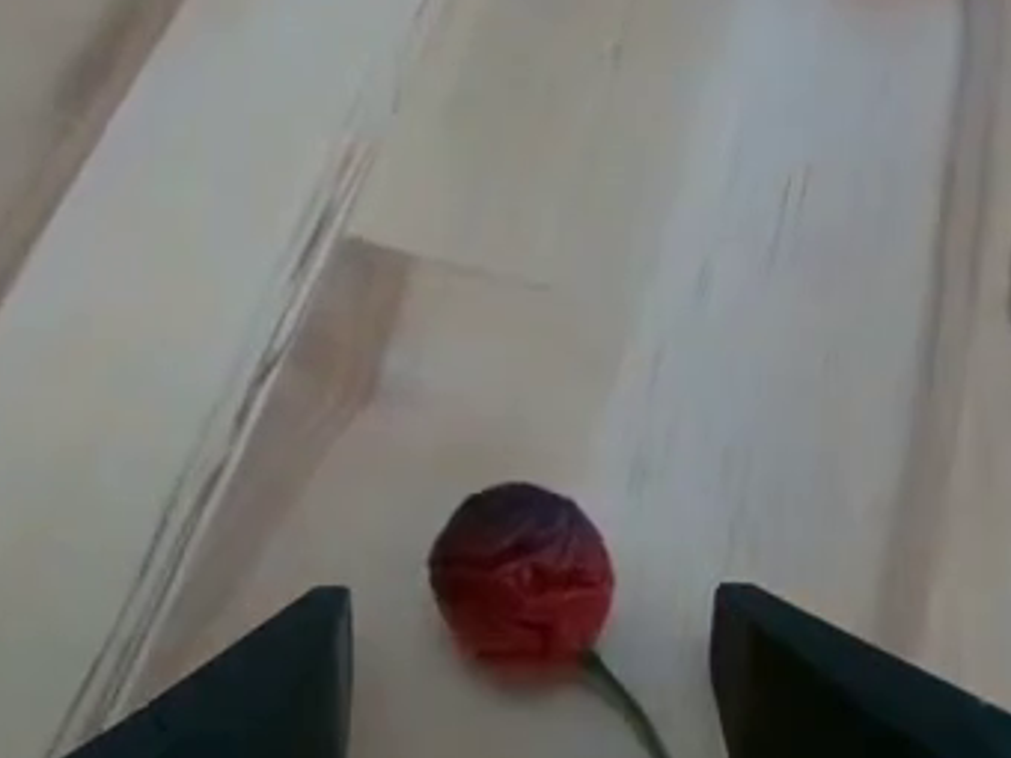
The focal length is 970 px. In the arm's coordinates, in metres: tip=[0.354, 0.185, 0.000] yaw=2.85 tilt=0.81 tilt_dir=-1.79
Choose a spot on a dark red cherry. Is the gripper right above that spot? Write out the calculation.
Dark red cherry: at (521, 569)
Where the gripper would land: (543, 623)
Offset right in the picture ≈ -0.002 m
Offset up in the picture ≈ 0.004 m
Picture right, in the arm's axes = (cos(yaw), sin(yaw)) = (cos(2.85), sin(2.85)) = (-0.958, 0.287)
Picture up, in the arm's axes = (-sin(yaw), cos(yaw)) = (-0.287, -0.958)
Move = offset right × picture right + offset up × picture up = -0.002 × (-0.958, 0.287) + 0.004 × (-0.287, -0.958) = (0.001, -0.004) m
New position = tip + move = (0.354, 0.185) + (0.001, -0.004) = (0.355, 0.181) m
Distance to move = √(0.001² + (-0.004)²) = 0.004 m
Lined up (within 0.02 m)? 0.004 < 0.02, so yes
